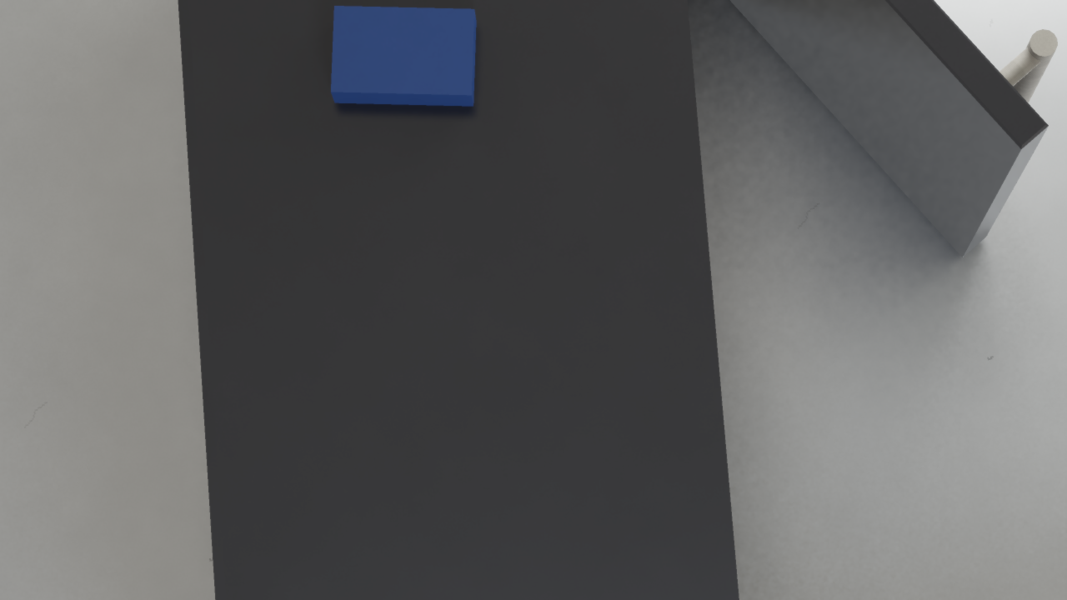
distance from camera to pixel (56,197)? It's 1.60 m away.
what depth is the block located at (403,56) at 1.34 m from the camera.
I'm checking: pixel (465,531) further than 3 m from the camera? No
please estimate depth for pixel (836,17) 1.45 m from the camera.
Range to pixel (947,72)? That's 1.36 m.
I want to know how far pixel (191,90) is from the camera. Looks like 1.36 m.
